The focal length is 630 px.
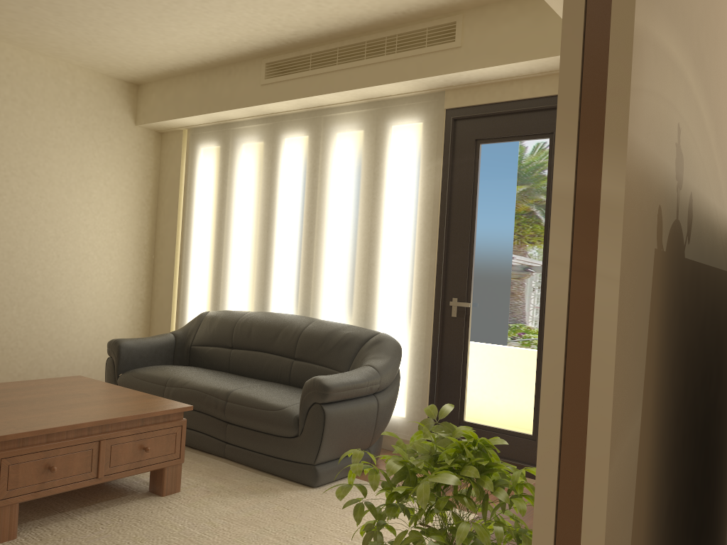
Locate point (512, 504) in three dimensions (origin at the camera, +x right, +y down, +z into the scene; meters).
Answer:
(0.32, 0.50, 1.36)

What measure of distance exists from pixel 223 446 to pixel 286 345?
0.87 meters

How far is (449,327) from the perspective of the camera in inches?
172

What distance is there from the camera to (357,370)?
13.1ft

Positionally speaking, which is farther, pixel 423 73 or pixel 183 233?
pixel 183 233

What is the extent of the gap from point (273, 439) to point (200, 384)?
788mm

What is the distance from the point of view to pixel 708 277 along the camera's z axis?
157 centimetres

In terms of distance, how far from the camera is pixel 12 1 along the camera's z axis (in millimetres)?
4337

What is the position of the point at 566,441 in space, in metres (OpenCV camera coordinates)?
(0.31, 0.26, 0.97)

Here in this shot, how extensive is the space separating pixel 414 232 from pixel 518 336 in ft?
3.43

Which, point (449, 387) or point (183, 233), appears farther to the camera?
point (183, 233)

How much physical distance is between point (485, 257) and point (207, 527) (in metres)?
2.41

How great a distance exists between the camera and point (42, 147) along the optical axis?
548 centimetres

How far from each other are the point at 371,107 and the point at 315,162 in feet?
2.17

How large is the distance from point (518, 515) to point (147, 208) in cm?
523

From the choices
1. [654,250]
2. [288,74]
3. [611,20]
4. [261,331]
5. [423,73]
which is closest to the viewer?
[611,20]

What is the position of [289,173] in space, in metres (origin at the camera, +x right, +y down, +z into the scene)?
(-0.62, -0.83, 5.29)

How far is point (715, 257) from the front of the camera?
1652mm

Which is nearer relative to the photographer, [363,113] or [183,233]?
[363,113]

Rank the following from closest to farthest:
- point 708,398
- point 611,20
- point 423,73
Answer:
point 611,20, point 708,398, point 423,73

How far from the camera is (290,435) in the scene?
12.4ft

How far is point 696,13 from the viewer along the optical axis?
51.6 inches

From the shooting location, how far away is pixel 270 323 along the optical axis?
4842 mm
